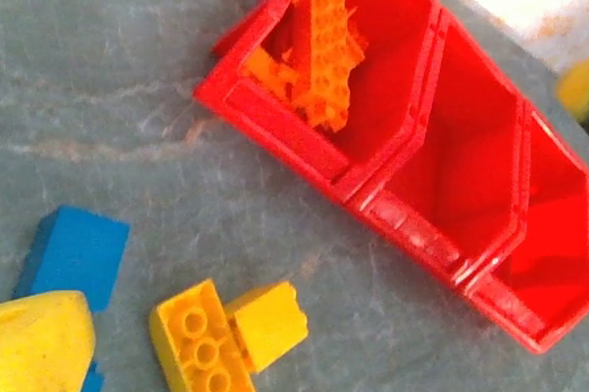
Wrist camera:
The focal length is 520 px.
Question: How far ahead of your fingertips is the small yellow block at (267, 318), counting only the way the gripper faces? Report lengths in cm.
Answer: 13.0

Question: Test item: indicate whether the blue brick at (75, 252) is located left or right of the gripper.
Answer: left

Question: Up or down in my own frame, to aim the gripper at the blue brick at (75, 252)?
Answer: down

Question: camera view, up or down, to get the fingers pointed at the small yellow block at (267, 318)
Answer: down

